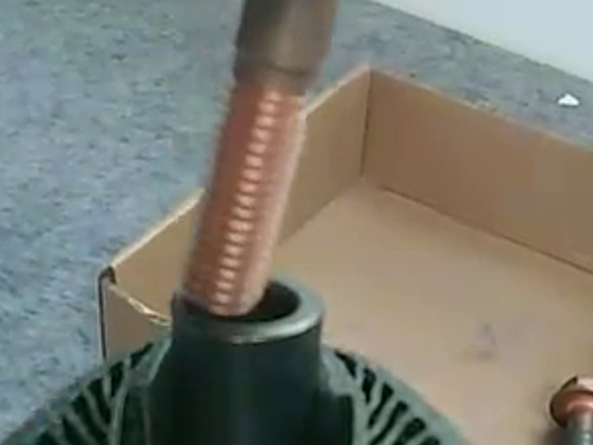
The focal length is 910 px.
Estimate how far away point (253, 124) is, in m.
0.10
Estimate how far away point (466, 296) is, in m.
0.33
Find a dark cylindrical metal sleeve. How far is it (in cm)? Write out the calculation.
Location: (243, 373)
Endpoints: (173, 431), (310, 431)
Size in the image = 310 - 173 = 137 px
Actual size: about 1.7 cm
Distance from the camera = focal length * actual size / size in the image = 910 * 1.7 / 137 = 11.3 cm
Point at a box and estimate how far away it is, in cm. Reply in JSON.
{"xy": [490, 257], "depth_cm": 34.7}
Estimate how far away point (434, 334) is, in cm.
30.9
